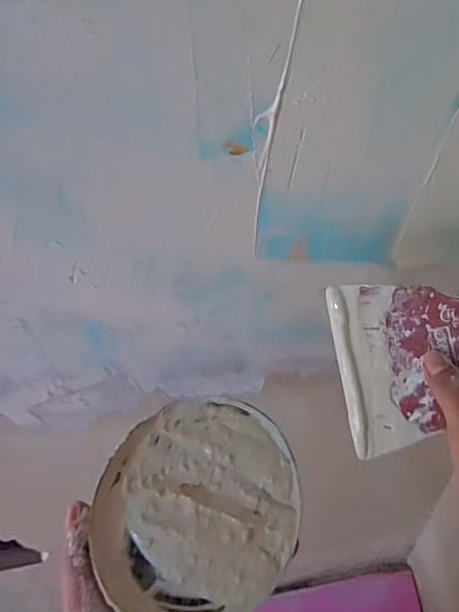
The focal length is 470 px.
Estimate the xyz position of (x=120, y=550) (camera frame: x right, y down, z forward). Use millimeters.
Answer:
(-67, 161, 407)

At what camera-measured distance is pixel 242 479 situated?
431 mm

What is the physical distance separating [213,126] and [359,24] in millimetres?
109

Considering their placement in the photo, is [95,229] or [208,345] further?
[208,345]

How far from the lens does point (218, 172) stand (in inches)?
12.59

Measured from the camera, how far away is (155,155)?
30.6 cm

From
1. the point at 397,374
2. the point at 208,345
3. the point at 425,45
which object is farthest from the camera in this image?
the point at 208,345

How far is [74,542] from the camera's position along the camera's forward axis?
39.5 cm

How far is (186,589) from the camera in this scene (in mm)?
399

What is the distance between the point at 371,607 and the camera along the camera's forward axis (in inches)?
51.99

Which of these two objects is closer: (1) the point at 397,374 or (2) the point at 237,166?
(2) the point at 237,166

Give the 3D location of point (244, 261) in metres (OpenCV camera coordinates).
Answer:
(0.015, -0.041, 0.395)

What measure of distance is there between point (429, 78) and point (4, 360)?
42.6cm

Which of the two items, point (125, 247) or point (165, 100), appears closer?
point (165, 100)

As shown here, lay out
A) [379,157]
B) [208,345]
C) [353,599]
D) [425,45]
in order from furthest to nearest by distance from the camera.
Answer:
[353,599], [208,345], [379,157], [425,45]

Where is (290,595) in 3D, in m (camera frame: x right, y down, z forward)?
(0.182, 0.698, 1.391)

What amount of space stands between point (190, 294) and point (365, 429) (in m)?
0.178

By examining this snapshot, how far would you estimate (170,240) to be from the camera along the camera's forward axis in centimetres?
37.0

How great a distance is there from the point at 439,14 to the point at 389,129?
0.262 ft

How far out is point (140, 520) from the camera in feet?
1.354

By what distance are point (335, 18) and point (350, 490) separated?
4.457 feet

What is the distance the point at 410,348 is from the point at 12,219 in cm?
29.2

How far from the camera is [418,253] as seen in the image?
0.395m
